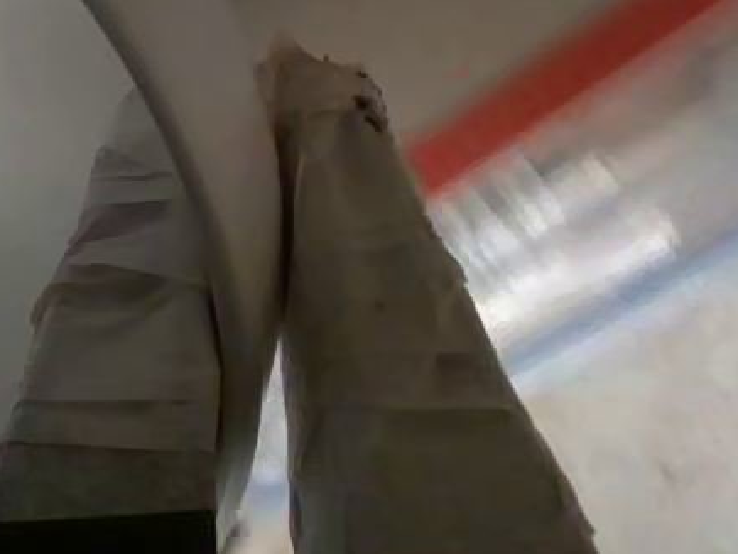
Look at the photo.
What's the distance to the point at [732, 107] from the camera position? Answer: 362 mm
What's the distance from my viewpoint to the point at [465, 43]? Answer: 165 mm
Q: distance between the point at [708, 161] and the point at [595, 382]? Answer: 346 mm
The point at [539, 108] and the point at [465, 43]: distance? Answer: 15 mm
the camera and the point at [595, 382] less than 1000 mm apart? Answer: Yes
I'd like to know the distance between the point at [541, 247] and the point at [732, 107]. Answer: 73 mm
